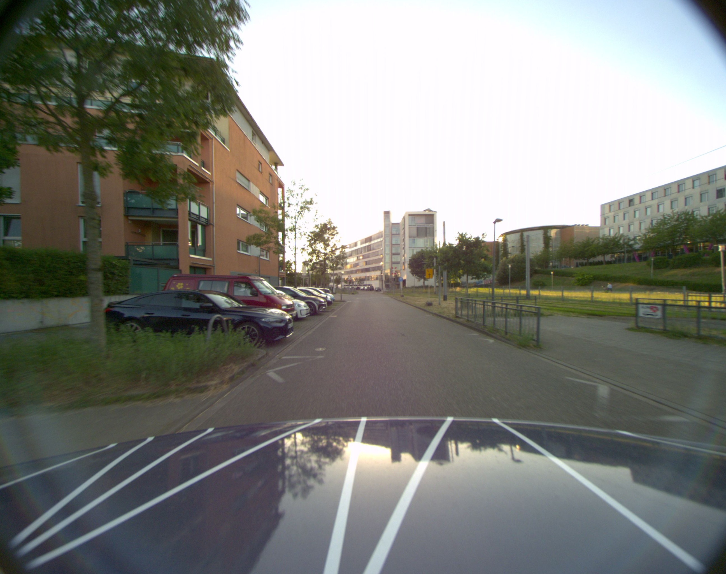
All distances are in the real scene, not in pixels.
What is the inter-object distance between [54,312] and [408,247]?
2970 inches

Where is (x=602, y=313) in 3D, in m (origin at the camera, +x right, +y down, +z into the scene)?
(11.68, 1.15, 12.50)

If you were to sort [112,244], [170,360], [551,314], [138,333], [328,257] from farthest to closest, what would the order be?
[328,257], [112,244], [551,314], [138,333], [170,360]

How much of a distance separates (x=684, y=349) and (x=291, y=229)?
15661 millimetres

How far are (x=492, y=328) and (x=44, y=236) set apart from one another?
2161 cm

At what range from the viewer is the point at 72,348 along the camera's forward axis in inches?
187

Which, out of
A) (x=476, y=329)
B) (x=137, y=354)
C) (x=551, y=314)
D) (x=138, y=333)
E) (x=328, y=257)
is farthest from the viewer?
(x=328, y=257)

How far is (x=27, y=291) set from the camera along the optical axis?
764 centimetres

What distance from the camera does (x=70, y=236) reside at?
43.6 ft

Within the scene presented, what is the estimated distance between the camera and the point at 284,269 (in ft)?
106

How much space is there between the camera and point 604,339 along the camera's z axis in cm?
720

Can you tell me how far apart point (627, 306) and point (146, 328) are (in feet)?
78.3

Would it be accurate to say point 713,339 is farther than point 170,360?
Yes

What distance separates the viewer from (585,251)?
77087 mm

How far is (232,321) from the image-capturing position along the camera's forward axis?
6325 mm

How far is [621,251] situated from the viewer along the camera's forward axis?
6919 cm

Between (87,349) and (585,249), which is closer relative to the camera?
(87,349)

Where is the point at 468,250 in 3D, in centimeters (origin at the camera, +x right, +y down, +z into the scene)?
(653, -244, 1602)

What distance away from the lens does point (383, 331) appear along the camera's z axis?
9658 mm

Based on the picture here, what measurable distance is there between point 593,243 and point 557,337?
283 ft

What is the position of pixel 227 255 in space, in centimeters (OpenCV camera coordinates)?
(-1006, -252, 1871)

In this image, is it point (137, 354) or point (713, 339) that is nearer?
point (137, 354)

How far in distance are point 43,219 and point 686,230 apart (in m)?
91.3
